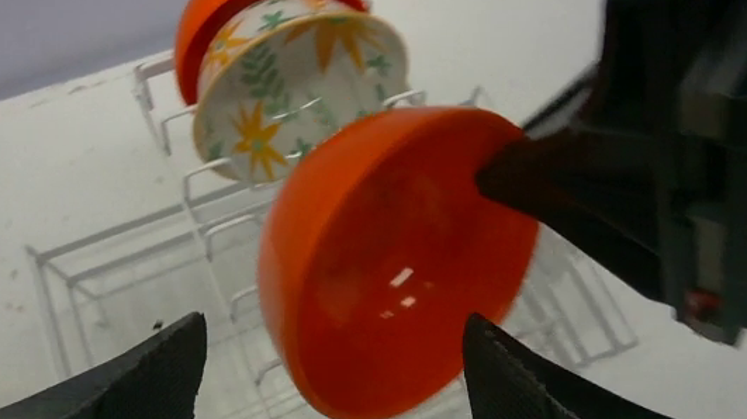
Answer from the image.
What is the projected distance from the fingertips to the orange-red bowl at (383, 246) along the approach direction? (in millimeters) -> 69
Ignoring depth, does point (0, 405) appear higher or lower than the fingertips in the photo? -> lower
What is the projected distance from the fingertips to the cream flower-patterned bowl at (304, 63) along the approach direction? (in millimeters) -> 209
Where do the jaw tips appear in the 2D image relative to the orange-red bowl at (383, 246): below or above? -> below
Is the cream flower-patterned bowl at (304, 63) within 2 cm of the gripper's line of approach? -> no
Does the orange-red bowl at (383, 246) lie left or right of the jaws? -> right
